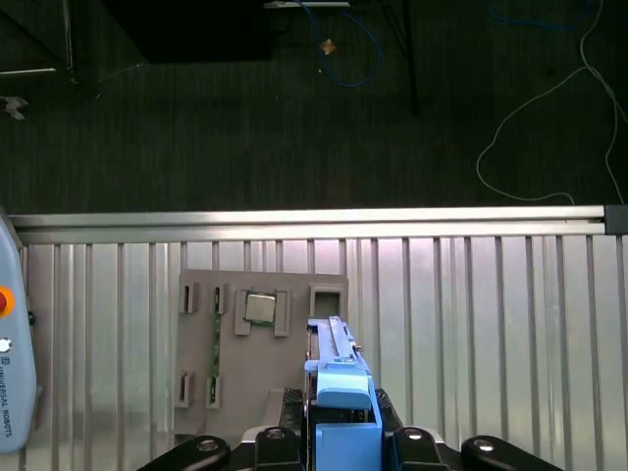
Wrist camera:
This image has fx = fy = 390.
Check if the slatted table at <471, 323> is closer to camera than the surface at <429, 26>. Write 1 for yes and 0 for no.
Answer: 1
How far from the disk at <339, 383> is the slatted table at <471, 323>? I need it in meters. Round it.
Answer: Around 0.41 meters
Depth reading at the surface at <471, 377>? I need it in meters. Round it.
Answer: Around 0.49 meters
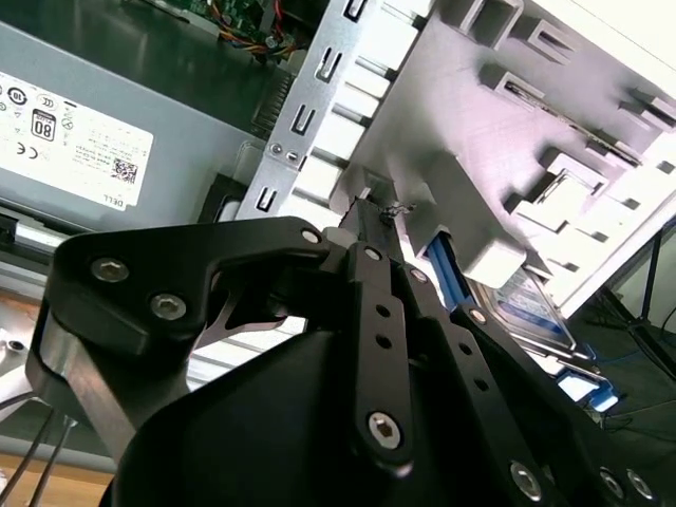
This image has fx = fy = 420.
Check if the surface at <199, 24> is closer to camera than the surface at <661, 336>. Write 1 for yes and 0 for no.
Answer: 1
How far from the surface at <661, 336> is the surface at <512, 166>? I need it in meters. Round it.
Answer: Around 1.52 meters
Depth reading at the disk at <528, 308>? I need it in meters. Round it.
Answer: Around 0.31 meters
